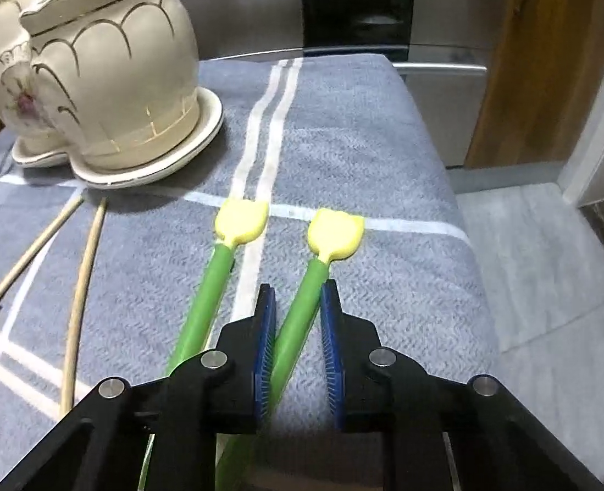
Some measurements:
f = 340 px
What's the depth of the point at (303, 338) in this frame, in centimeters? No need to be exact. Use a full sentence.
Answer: Looking through the camera, the point at (303, 338) is about 12 centimeters away.
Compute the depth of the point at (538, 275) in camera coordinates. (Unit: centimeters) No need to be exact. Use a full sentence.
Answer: The depth of the point at (538, 275) is 69 centimeters.
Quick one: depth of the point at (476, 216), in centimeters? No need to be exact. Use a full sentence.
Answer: Relative to the camera, the point at (476, 216) sits at a depth of 81 centimeters.
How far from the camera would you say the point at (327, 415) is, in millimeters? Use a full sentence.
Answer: Seen from the camera, the point at (327, 415) lies at a depth of 105 millimeters.
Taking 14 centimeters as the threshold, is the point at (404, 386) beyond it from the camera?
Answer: Nope.
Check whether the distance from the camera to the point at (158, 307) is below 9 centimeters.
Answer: Nope.
